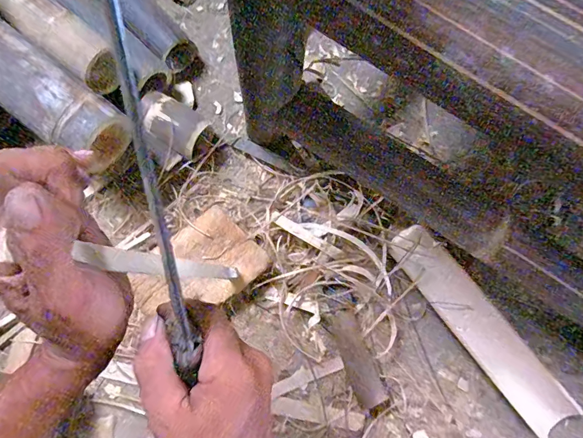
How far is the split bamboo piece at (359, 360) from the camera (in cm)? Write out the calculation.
Endpoints: (337, 311), (376, 407)
Physical size: about 14.0 cm
Size in the image = sqrt((376 - 337)^2 + (407 - 311)^2) = 104 px
Focal length: about 400 px
Distance from the camera = focal length * physical size / size in the image = 400 * 14.0 / 104 = 53.8 cm
